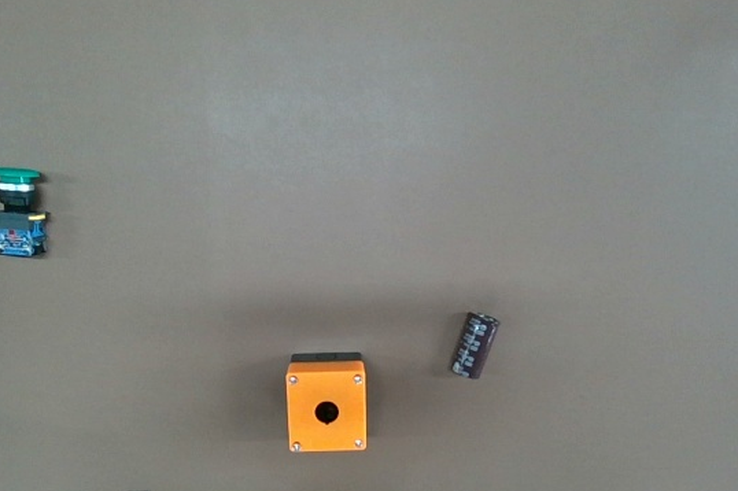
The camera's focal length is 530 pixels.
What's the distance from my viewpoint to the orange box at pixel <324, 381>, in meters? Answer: Estimated at 0.481 m.
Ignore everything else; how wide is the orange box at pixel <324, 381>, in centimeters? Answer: About 7.3 cm, judging by the image.
